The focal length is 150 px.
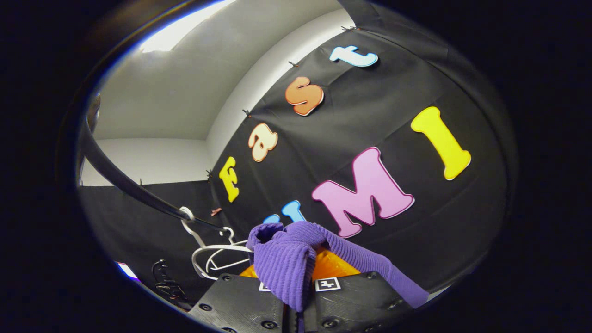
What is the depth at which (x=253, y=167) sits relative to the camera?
855 millimetres

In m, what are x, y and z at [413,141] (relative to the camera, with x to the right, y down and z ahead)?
(0.397, -0.112, 0.382)

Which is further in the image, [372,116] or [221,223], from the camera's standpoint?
[221,223]

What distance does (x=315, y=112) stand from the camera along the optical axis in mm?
632

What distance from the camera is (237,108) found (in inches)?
60.33

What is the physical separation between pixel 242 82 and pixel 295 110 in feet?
4.671

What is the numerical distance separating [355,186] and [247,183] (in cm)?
64.1

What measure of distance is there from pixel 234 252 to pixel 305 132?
3.498 feet

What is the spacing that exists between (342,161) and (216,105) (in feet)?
6.620

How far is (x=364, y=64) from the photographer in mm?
482

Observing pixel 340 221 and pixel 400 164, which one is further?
pixel 340 221

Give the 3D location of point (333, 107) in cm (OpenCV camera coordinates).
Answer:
(15.8, -30.8, 57.9)

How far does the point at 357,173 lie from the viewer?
0.503 meters

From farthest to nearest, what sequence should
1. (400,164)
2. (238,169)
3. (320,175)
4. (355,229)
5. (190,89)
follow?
(190,89) → (238,169) → (320,175) → (355,229) → (400,164)

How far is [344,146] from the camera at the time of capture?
21.48 inches

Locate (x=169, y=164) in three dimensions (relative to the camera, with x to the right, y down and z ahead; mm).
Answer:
(-1706, -80, 1450)

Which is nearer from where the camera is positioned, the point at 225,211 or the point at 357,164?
the point at 357,164

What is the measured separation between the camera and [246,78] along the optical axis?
1.466 m

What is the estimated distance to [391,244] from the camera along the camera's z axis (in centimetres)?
40.6

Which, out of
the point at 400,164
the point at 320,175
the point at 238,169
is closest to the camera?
the point at 400,164

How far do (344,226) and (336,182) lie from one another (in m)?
0.202

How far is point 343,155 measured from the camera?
54.5 cm

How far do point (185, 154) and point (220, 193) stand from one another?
124.7 cm
